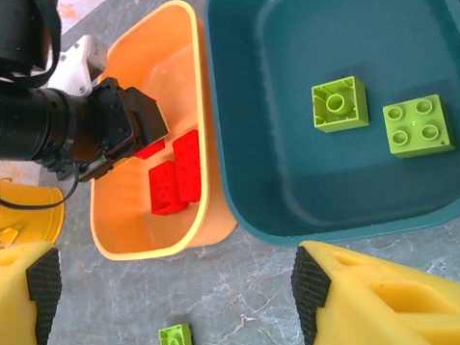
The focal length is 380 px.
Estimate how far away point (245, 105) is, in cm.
31.6
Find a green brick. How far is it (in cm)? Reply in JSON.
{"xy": [416, 125], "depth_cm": 22.8}
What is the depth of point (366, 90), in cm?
27.5
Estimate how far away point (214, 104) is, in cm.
29.4
